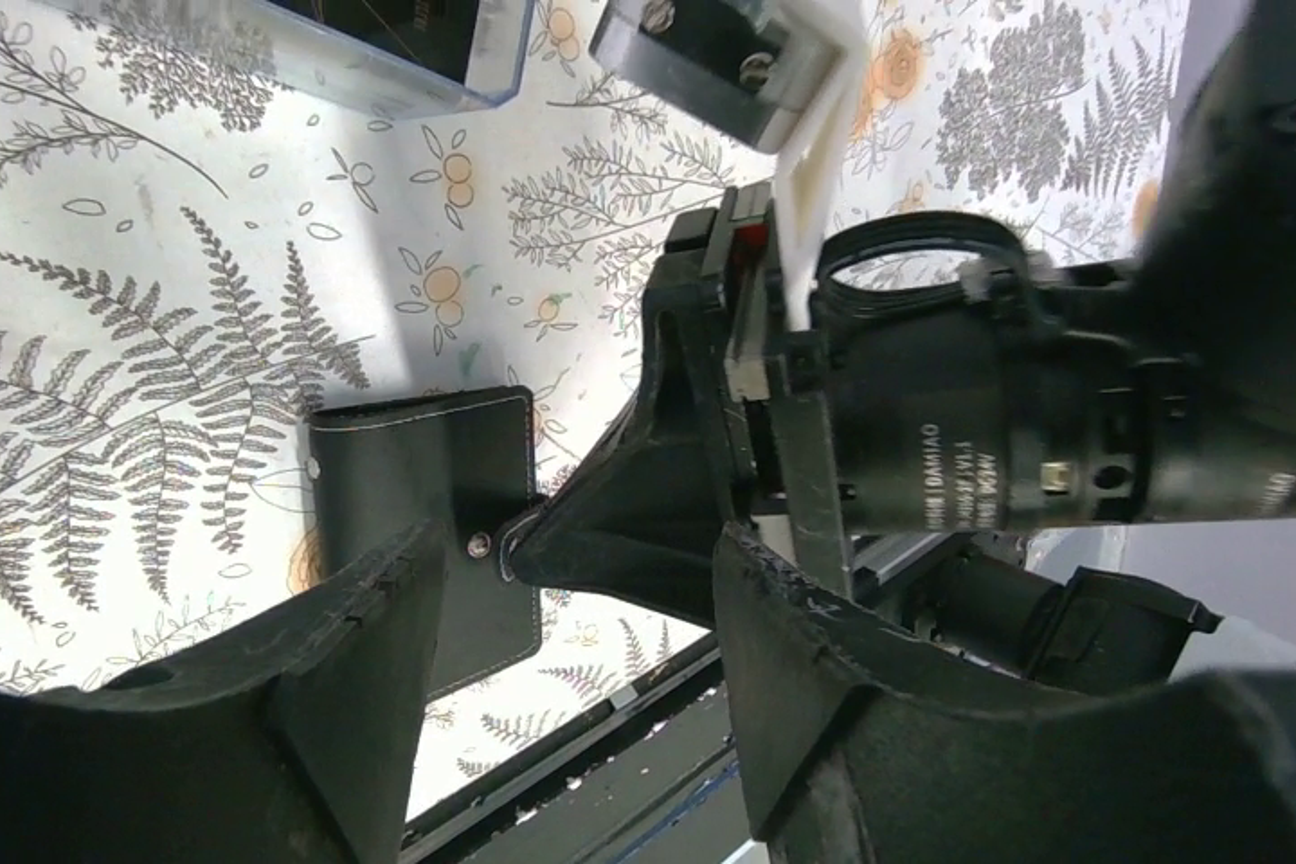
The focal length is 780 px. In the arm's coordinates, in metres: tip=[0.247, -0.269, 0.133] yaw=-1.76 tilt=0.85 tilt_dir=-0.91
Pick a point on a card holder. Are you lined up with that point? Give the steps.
Card holder: pixel (425, 458)
Going straight down, the gripper lands at: (363, 426)
Gap right in the picture ≈ 0.020 m
Gap up in the picture ≈ -0.013 m
Picture right, in the arm's axes = (cos(yaw), sin(yaw)) = (cos(-1.76), sin(-1.76)) = (-0.188, -0.982)
Picture up, in the arm's axes = (-sin(yaw), cos(yaw)) = (0.982, -0.188)
Move = gap right · picture right + gap up · picture up = 0.020 · (-0.188, -0.982) + (-0.013) · (0.982, -0.188) = (-0.017, -0.017) m
Target = tip + move = (0.247, -0.269) + (-0.017, -0.017) = (0.230, -0.286) m
Length of the move = √((-0.017)² + (-0.017)²) = 0.024 m
Lined up (within 0.02 m)? 0.024 ≥ 0.02, so no
